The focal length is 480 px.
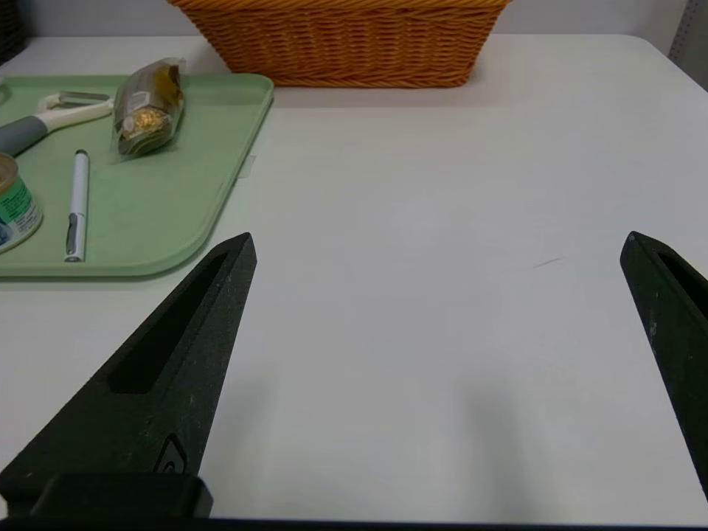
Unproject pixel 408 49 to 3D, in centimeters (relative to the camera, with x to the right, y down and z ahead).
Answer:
(4.8, -18.7, 41.1)

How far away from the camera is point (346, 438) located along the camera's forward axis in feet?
0.636

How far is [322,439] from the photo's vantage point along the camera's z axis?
19.4 centimetres

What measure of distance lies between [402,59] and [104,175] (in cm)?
25.8

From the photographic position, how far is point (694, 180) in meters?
0.311

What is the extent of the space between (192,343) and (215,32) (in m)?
0.410

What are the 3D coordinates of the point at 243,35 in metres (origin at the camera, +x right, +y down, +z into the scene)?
(-0.093, -0.197, 0.419)

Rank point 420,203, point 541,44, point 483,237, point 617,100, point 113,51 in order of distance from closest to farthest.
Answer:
point 483,237 → point 420,203 → point 617,100 → point 541,44 → point 113,51

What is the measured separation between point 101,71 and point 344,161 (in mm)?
323

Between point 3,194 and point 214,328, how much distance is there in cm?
25.7

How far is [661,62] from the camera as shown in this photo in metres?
0.471

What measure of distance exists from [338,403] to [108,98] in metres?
0.372

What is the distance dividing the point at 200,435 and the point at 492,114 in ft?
1.244

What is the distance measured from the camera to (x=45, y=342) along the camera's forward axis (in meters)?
0.242

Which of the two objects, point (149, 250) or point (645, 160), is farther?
point (645, 160)

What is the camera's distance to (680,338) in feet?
0.285

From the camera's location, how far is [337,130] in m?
0.387

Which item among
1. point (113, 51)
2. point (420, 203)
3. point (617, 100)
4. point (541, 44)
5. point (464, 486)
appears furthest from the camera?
point (113, 51)

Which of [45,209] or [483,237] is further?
[45,209]

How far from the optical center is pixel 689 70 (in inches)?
22.86

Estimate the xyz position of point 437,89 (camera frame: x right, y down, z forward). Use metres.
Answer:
(0.078, -0.163, 0.439)

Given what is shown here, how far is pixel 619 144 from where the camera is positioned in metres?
0.351

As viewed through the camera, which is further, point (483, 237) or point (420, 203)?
point (420, 203)
